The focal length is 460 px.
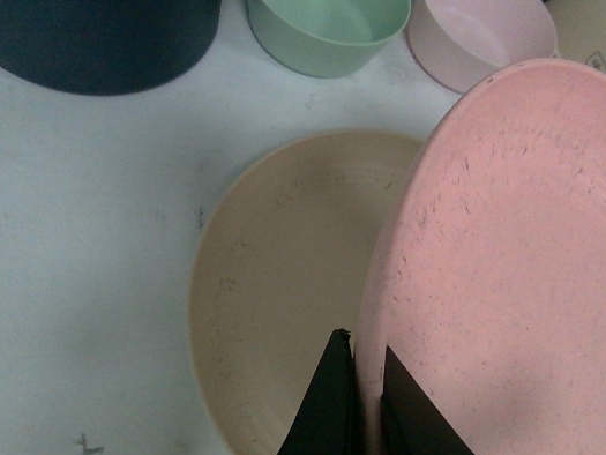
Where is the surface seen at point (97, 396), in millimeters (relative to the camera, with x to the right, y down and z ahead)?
(-94, 77, 207)

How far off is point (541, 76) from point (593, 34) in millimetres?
301

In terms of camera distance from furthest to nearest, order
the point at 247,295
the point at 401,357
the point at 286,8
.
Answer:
the point at 286,8 > the point at 247,295 > the point at 401,357

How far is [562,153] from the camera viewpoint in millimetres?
169

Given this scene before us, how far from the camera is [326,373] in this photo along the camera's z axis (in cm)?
8.3

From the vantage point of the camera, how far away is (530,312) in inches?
5.81

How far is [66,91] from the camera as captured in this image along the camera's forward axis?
26.7cm

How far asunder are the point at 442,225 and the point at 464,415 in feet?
0.174

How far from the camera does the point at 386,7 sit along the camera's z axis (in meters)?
0.335

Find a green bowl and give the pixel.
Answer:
[327, 10]

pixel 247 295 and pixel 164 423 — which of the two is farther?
pixel 247 295

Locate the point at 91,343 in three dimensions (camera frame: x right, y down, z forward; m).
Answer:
(-0.100, 0.055, 0.216)

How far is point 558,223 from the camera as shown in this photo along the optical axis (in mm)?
167

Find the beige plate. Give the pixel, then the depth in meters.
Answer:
(282, 289), 0.244 meters

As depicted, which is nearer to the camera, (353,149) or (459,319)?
(459,319)

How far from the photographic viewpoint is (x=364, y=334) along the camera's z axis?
86mm

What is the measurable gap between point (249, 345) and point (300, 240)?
0.066m

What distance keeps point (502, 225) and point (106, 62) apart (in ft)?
0.705

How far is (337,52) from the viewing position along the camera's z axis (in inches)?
11.63

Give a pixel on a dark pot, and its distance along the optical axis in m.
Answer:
[85,22], 0.219 m
